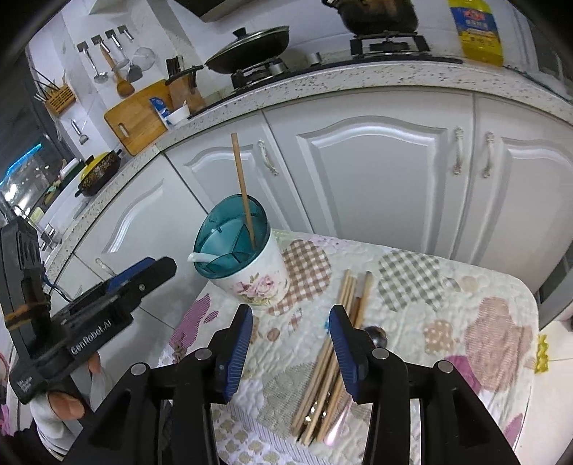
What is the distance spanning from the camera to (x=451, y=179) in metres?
0.377

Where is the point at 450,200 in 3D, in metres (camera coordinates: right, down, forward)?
(0.378, -0.084, 0.414)

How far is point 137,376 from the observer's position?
5.6 cm

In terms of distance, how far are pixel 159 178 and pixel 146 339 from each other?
23.29 inches

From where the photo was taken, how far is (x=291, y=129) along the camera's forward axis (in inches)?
18.39

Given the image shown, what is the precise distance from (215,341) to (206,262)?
0.231 m

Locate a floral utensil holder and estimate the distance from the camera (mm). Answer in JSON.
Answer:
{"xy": [250, 268], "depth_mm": 262}

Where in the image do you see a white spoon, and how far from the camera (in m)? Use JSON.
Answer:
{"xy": [201, 257], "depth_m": 0.287}

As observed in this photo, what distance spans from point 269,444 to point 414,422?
0.587 ft

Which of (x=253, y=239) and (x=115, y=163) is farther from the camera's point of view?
(x=115, y=163)

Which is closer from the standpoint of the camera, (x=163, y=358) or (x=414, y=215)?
(x=163, y=358)

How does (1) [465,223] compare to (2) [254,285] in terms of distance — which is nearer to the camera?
(2) [254,285]

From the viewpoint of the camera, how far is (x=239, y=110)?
0.444 m

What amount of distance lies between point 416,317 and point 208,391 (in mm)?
273

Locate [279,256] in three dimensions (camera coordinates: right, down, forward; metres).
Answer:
(-0.010, 0.033, 0.312)

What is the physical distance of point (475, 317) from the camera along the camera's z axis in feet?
0.653

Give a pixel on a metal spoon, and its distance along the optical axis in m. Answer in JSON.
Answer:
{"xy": [376, 332], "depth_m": 0.230}

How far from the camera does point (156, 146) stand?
2.083 ft

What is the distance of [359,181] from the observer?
50.1 cm

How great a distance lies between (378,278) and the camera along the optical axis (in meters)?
0.302

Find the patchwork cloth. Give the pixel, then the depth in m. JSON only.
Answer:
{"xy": [448, 306], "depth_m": 0.229}
